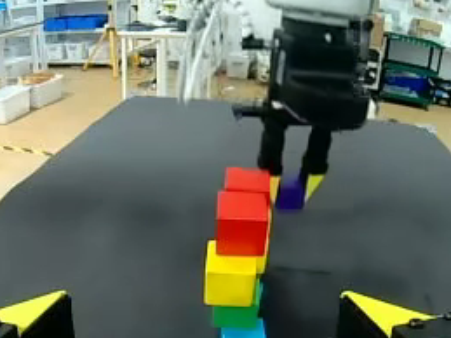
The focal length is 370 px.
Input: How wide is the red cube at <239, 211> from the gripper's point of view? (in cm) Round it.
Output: approx. 3 cm
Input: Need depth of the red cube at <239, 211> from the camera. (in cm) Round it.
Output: approx. 22 cm
